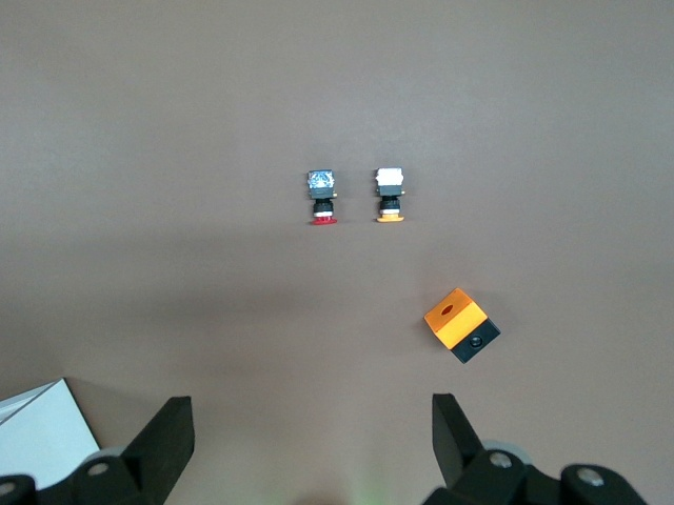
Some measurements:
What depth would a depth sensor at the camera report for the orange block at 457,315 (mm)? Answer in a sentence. The orange block at 457,315 sits about 569 millimetres away.
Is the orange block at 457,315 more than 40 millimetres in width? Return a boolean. True
